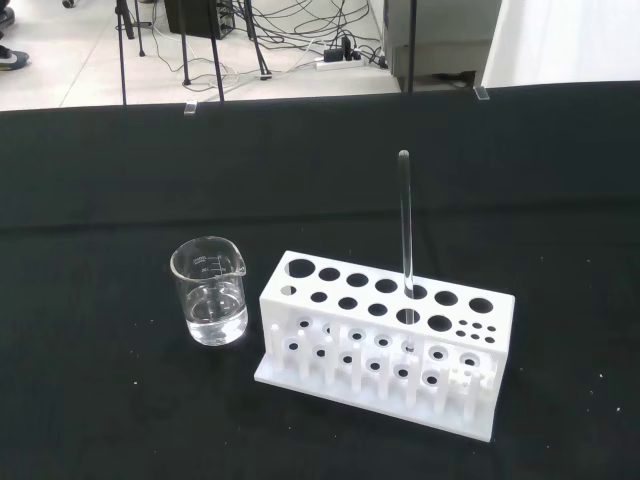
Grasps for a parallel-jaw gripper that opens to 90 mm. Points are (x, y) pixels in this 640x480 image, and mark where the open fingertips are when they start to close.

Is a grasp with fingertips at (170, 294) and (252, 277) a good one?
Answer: Yes

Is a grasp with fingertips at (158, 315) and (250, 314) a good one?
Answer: No

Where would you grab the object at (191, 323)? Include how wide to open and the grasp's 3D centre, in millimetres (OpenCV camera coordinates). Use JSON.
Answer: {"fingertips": [[165, 288], [253, 269]], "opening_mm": 90, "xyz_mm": [-115, 38, 622]}

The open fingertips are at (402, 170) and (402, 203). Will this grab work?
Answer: Yes

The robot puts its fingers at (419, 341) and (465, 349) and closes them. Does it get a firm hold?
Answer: No

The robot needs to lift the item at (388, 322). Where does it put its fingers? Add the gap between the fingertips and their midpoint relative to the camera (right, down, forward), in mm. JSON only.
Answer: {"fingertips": [[387, 195], [397, 175]], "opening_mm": 29, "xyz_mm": [56, -45, 488]}

